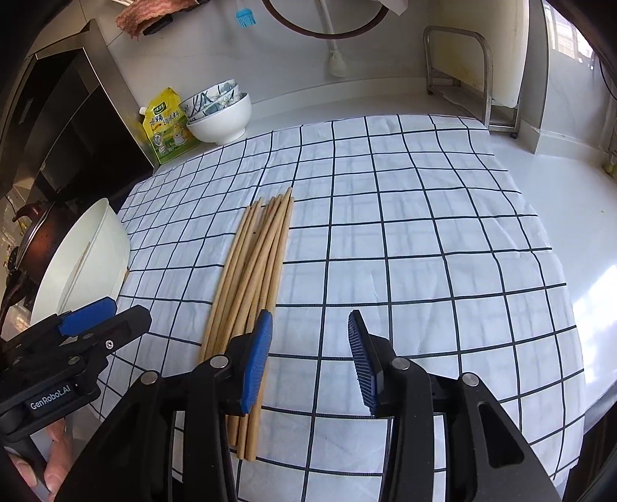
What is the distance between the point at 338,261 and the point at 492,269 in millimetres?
127

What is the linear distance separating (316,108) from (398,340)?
1.475 ft

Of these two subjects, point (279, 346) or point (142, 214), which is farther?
point (142, 214)

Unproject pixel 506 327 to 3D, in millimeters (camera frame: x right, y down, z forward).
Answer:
(138, 45, 119)

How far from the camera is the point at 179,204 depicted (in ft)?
1.02

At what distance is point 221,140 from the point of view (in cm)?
38.7

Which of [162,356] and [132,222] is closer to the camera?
[162,356]

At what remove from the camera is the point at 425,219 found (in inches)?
7.37

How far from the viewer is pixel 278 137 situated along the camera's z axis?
1.030 ft

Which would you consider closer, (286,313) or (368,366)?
(368,366)

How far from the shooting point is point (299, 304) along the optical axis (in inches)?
6.82

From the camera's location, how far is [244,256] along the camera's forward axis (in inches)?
8.27

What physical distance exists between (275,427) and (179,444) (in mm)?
87

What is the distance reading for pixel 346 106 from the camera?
1.247ft

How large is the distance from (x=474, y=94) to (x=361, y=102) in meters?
0.24

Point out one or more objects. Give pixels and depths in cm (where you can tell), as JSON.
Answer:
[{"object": "dark pot", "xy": [34, 232]}, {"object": "white basin", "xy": [111, 232], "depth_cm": 22.6}]

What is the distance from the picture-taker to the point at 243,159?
1.054 ft

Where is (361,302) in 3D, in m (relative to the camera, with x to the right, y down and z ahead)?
(0.036, 0.027, 0.163)
